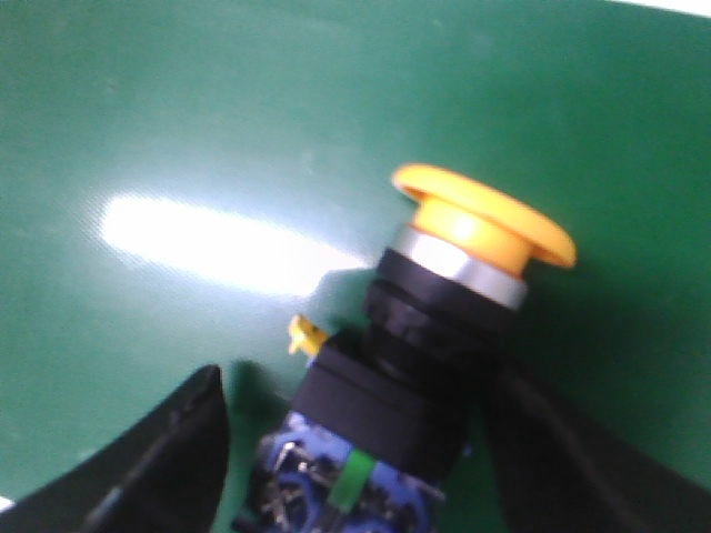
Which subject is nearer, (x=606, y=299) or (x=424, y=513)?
(x=424, y=513)

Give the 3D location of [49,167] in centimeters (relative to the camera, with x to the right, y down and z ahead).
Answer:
(-7.6, -2.2, 13.9)

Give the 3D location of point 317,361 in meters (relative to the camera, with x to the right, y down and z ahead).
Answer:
(-0.006, 0.019, 0.098)

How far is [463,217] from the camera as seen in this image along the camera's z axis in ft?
0.324

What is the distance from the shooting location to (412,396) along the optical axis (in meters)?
0.094

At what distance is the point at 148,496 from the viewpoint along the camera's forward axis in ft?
0.242

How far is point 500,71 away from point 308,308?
73 mm

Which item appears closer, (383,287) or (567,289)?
(383,287)

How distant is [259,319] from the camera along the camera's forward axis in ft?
0.434

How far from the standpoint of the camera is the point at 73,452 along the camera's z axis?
0.439 feet

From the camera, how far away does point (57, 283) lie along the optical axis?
5.38 inches

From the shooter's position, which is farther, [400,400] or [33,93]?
[33,93]

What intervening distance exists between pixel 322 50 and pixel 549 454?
0.102 m

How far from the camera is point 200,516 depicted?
9.5 centimetres

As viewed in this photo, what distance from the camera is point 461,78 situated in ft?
0.432

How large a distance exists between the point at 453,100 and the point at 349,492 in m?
0.090

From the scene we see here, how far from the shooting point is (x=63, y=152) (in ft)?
0.455

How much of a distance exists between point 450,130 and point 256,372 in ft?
0.244

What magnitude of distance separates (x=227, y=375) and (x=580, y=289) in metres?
0.086

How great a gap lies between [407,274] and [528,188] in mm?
47

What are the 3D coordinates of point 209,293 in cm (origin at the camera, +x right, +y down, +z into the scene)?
(-3.5, 1.0, 13.4)
